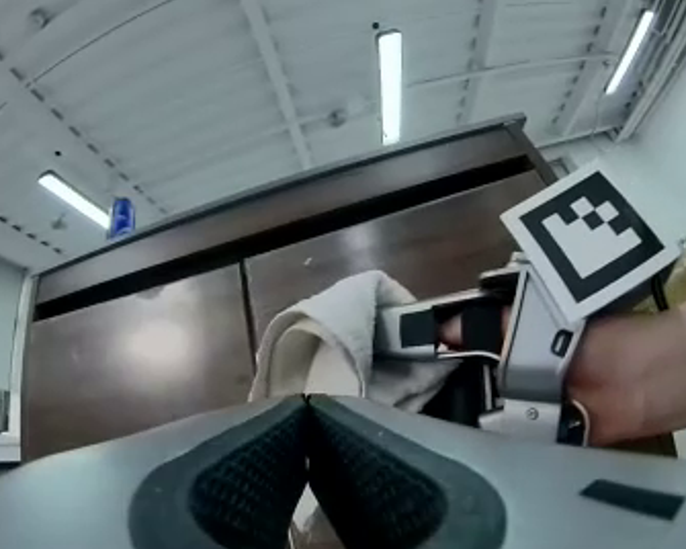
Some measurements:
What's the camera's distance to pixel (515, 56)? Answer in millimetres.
2805mm, roughly.

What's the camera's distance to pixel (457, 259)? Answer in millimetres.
319mm, roughly.

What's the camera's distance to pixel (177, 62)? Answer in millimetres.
1948mm, roughly.

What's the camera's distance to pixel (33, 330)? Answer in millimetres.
347mm, roughly.

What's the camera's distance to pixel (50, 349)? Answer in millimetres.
334mm, roughly.

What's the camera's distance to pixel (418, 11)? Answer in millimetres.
2144mm, roughly.

